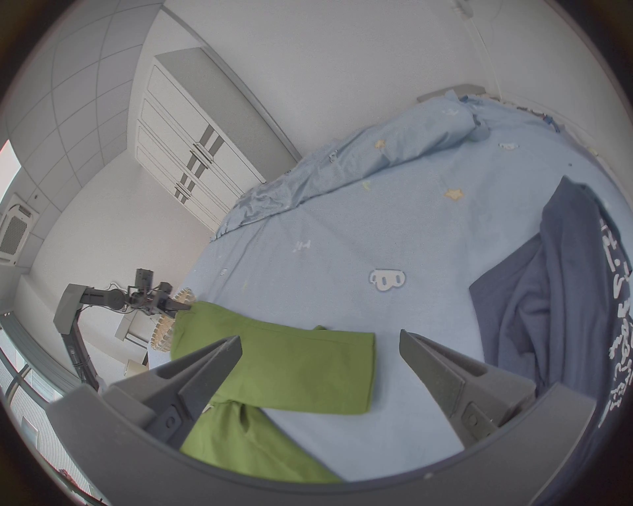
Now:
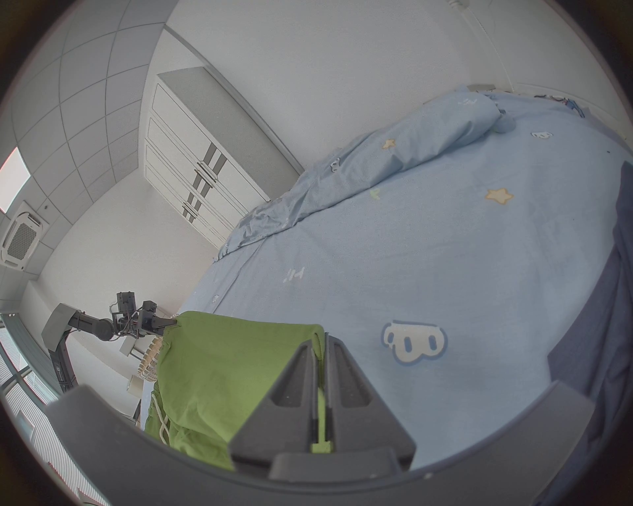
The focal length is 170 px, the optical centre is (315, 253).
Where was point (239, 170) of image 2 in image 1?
[235, 152]
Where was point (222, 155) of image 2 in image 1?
[219, 137]
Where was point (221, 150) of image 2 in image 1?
[219, 131]
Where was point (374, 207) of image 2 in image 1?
[364, 195]
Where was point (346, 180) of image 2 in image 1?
[343, 171]
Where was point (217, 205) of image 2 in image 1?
[212, 186]
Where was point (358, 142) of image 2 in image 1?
[354, 136]
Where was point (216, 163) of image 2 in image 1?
[213, 145]
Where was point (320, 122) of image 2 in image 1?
[317, 107]
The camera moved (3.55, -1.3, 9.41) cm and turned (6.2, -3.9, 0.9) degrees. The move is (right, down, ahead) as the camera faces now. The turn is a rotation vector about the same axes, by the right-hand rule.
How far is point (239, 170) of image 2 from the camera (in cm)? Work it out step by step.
In image 1: (235, 152)
Lens distortion: too large to triangulate
Depth ≈ 114.5 cm
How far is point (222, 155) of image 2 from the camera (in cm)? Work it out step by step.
In image 1: (219, 137)
Lens distortion: too large to triangulate
Depth ≈ 107.4 cm
